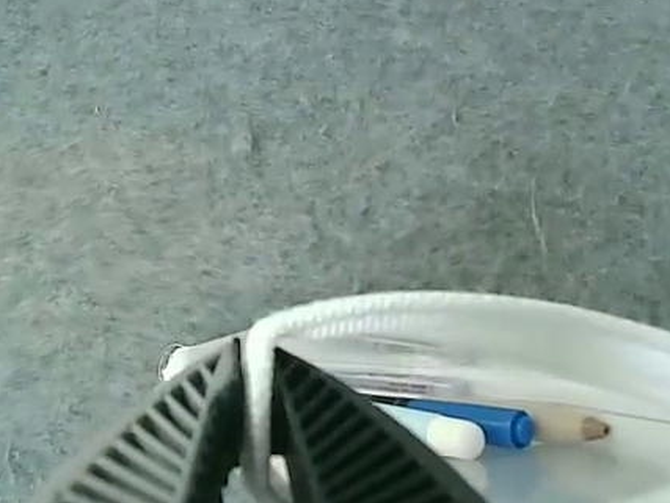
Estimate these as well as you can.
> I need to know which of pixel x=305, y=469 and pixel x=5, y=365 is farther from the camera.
pixel x=5, y=365
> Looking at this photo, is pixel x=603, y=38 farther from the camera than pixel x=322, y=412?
yes
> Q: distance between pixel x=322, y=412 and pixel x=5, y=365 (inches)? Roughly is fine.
approx. 11 inches
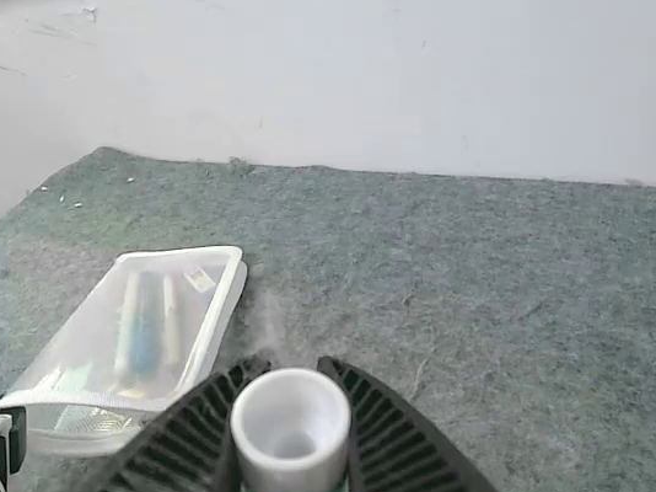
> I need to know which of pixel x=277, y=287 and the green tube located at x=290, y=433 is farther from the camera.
pixel x=277, y=287
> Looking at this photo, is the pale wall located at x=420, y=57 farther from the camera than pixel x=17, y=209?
no
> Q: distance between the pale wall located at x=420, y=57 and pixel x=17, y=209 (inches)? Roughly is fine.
approx. 21 inches
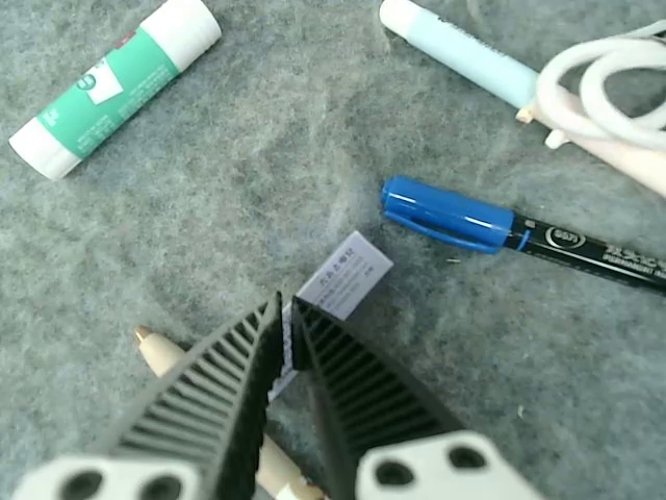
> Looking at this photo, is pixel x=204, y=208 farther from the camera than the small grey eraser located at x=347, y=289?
yes
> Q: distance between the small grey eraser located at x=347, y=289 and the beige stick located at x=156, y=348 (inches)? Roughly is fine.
approx. 3 inches
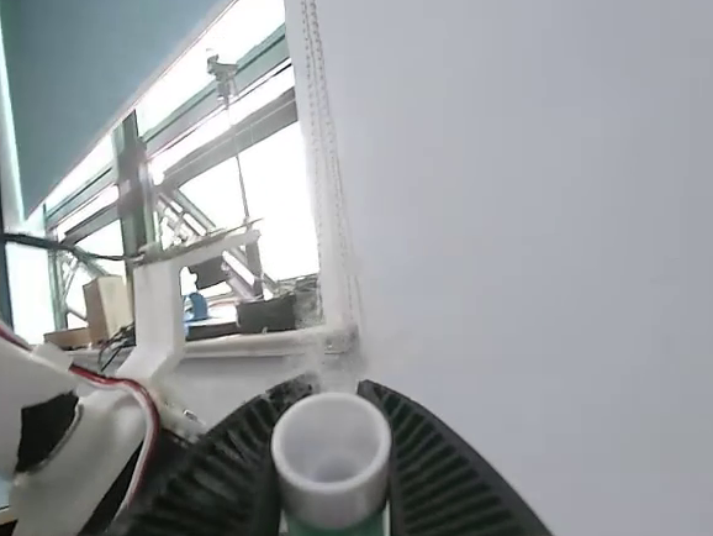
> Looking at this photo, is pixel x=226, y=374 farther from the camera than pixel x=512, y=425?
yes
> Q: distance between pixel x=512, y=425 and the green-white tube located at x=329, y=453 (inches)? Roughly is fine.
approx. 18 inches
